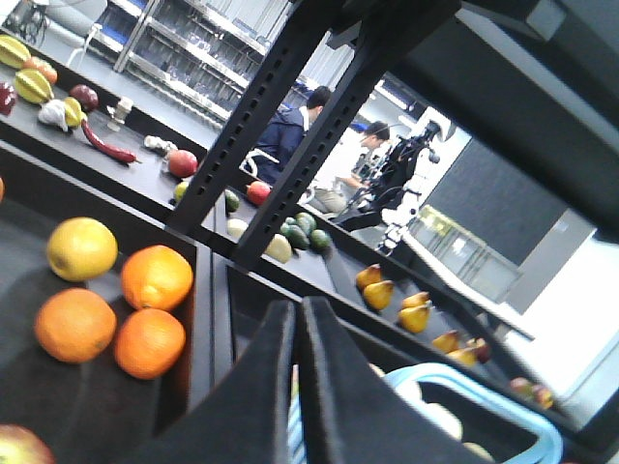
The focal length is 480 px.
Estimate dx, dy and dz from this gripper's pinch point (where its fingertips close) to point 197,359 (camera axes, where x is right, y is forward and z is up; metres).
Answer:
(-0.112, 0.411, -0.133)

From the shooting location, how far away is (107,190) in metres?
0.853

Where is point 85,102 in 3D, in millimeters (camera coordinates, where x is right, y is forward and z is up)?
(-584, 1321, 298)

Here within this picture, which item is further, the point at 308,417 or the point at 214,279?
the point at 214,279

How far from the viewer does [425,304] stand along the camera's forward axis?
1.380 metres

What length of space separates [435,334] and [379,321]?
486 mm

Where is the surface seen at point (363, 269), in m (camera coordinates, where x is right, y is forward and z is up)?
(0.232, 1.725, -0.209)

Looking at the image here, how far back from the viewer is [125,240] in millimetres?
783

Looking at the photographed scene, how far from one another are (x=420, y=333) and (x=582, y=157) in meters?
0.672

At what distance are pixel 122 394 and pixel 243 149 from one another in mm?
437

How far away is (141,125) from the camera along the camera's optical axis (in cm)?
151.4

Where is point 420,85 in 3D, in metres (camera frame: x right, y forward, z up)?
(0.252, 0.998, 0.262)

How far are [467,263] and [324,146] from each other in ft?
6.694

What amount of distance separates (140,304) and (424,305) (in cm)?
94.8

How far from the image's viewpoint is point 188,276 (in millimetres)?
680

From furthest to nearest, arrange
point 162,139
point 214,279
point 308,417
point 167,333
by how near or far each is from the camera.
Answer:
1. point 162,139
2. point 214,279
3. point 167,333
4. point 308,417

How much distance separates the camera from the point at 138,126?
4.965 ft

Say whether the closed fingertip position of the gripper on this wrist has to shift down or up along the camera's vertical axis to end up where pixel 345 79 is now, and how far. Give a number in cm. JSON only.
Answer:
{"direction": "up", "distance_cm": 24.5}

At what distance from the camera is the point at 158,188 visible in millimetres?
1175

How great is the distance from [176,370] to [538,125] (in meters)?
0.766

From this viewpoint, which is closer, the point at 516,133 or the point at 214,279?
the point at 214,279

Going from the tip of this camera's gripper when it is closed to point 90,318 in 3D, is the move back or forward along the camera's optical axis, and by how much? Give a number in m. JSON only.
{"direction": "forward", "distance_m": 0.372}

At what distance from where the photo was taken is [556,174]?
120.2cm

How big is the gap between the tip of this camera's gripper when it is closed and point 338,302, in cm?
90.0

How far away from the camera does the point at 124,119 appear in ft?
4.578

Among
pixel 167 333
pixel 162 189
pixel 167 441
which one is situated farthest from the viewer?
pixel 162 189

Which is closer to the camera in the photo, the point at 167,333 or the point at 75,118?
the point at 167,333
